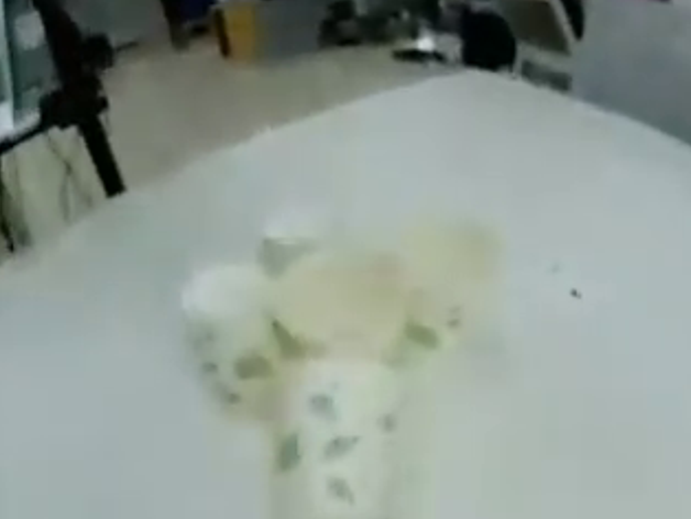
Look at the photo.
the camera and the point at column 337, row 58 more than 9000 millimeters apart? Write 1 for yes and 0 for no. 0
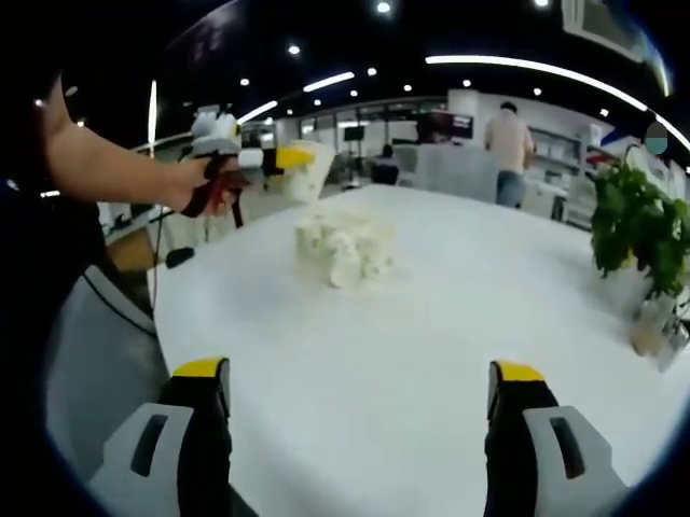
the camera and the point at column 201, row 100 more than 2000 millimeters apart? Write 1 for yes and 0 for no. 1
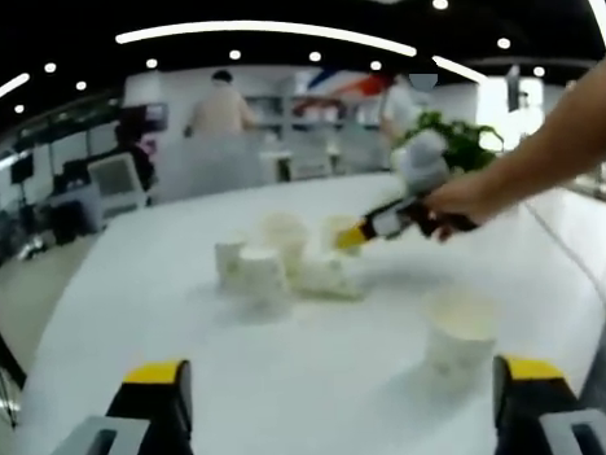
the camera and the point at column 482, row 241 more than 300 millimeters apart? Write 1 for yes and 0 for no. 1
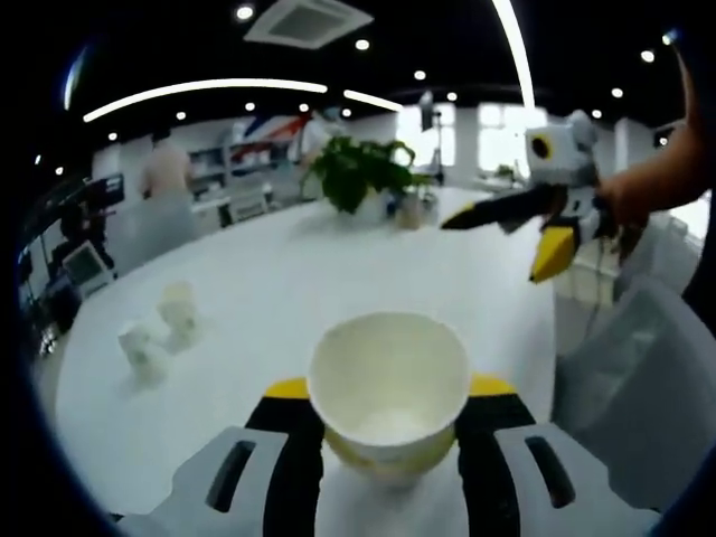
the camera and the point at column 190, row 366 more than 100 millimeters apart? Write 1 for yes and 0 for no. 1
